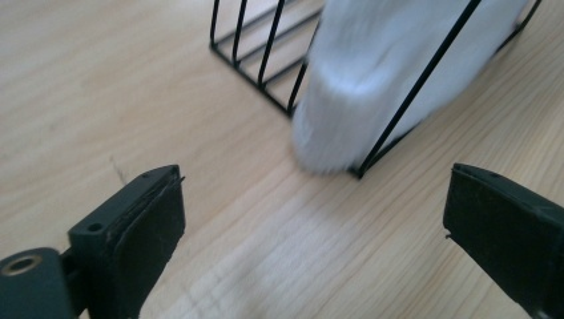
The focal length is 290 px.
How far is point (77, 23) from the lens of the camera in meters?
0.265

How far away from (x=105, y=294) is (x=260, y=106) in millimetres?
161

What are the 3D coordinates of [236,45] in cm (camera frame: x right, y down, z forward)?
(-3.6, -8.9, 22.4)

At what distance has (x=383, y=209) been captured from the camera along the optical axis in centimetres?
16.5

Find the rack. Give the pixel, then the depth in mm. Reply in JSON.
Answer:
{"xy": [266, 59], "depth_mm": 205}

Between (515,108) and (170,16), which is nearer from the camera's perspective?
(515,108)

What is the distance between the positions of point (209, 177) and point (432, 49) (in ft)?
0.458

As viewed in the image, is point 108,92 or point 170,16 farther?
point 170,16

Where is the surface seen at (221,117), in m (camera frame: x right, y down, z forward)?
(-0.043, -0.030, 0.203)

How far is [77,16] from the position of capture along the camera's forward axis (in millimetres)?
269

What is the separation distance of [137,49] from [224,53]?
0.249 ft

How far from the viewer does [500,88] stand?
0.653ft

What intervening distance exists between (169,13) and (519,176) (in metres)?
0.297

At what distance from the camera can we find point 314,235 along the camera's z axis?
0.161 metres

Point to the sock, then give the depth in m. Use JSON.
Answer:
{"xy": [373, 87], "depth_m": 0.117}

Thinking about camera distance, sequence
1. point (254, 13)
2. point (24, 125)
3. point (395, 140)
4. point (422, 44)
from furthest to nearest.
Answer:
1. point (254, 13)
2. point (24, 125)
3. point (395, 140)
4. point (422, 44)

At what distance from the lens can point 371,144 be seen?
0.529ft

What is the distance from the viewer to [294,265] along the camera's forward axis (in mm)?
154

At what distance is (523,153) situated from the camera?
0.175m
